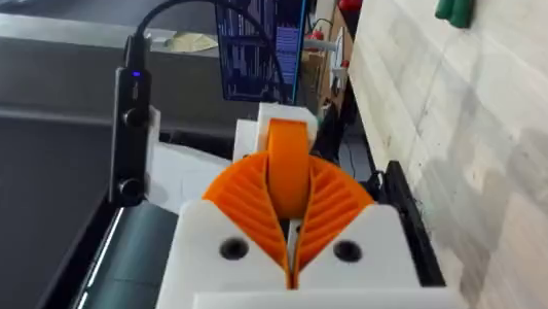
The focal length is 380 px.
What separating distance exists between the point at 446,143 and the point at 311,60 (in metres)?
1.21

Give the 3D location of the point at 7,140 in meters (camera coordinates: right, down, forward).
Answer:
(-1.632, -0.086, 2.323)

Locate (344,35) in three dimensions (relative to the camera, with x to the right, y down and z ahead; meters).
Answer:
(0.194, -0.325, 1.017)

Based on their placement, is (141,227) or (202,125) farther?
(141,227)

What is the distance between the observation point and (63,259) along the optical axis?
1.83 metres

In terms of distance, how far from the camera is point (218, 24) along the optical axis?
1.15 metres

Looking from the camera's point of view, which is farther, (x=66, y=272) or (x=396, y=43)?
(x=66, y=272)

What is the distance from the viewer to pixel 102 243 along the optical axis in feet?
6.90

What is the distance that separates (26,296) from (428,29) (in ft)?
6.57

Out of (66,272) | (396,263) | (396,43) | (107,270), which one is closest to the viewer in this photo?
(396,263)

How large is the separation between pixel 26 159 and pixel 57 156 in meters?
0.18

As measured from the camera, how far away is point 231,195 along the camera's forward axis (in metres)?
0.14

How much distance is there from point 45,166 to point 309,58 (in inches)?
66.31

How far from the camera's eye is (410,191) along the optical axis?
0.39m

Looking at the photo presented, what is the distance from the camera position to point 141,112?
1.008 ft

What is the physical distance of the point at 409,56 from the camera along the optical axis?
0.44 m

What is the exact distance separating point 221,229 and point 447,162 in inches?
10.25

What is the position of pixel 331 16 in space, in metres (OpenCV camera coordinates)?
(0.195, -0.465, 1.261)

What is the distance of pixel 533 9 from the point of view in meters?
0.23

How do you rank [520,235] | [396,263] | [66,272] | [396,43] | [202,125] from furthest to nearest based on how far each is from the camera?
[202,125] > [66,272] > [396,43] > [520,235] > [396,263]

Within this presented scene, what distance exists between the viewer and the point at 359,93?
2.209 feet

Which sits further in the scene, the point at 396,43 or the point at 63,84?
the point at 63,84

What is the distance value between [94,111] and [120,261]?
990 mm
